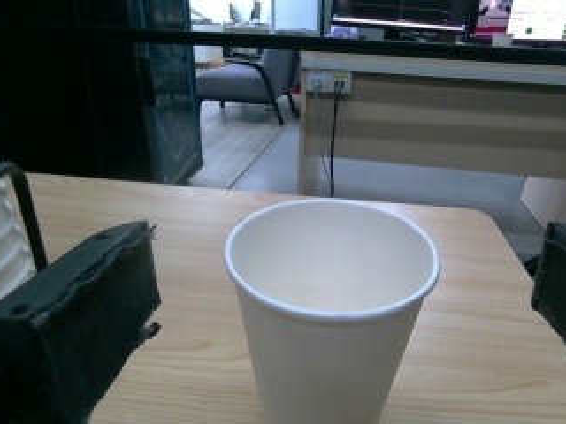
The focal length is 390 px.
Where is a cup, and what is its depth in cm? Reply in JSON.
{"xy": [333, 299], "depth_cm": 21.6}
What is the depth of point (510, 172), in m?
1.57
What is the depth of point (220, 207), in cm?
43.6
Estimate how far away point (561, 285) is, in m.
0.08
